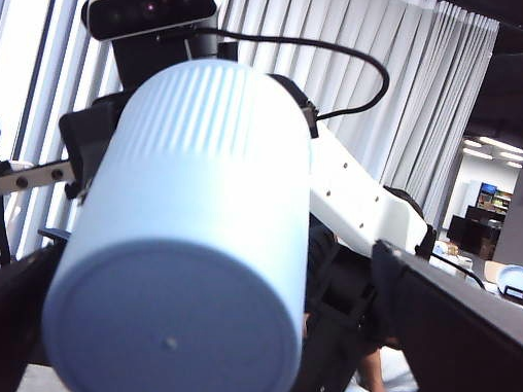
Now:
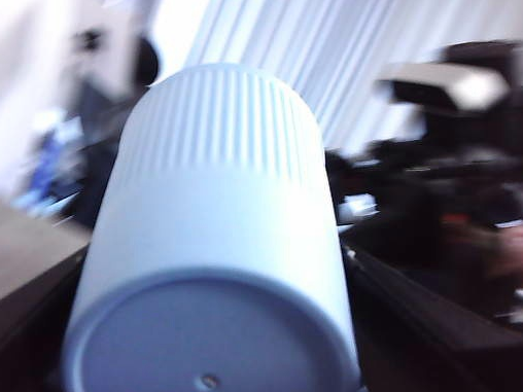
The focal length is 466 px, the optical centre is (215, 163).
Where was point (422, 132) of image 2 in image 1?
moved
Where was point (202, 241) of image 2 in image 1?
moved
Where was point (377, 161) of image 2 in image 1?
moved
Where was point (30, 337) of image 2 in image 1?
on the gripper
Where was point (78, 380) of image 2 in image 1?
moved
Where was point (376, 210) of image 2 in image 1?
moved
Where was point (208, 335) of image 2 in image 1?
moved
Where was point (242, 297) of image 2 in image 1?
moved
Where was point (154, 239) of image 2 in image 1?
moved
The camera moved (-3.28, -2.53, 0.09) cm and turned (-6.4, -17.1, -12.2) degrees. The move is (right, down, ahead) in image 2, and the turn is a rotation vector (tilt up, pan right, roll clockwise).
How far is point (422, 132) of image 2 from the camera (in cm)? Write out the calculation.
In image 1: it moved, so can't triangulate
Depth by eye ~ 25.3 cm
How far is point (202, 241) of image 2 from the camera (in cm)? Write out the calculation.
In image 1: it moved, so can't triangulate
Depth by eye ~ 8.2 cm
